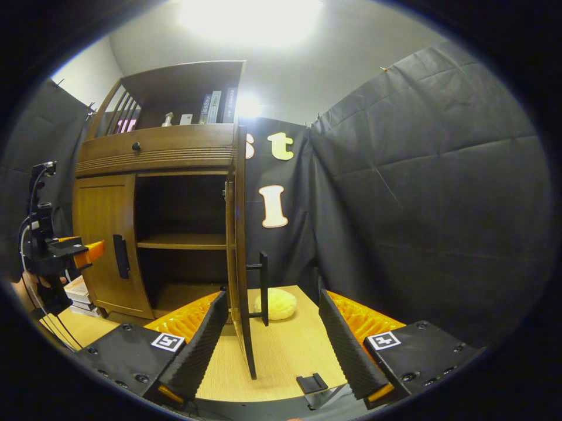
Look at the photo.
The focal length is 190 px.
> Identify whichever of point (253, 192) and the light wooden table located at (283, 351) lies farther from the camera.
point (253, 192)
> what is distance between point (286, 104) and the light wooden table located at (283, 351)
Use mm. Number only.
1906
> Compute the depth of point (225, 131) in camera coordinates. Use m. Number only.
0.474
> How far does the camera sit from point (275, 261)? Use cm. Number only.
128.7
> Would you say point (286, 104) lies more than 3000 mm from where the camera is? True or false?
false
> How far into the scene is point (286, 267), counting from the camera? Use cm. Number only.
130.8
